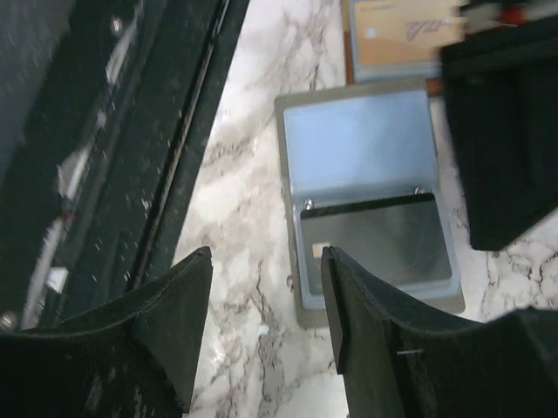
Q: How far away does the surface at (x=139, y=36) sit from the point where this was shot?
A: Looks like 27.7 centimeters.
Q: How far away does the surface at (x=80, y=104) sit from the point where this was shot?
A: Looks like 26.9 centimeters.
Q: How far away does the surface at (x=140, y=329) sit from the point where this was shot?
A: Looks like 7.7 centimeters.
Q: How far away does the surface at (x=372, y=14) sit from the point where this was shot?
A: Looks like 24.5 centimeters.
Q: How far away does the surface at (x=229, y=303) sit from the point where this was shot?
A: Looks like 22.7 centimeters.
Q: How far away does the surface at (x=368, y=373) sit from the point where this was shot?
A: Looks like 8.1 centimeters.
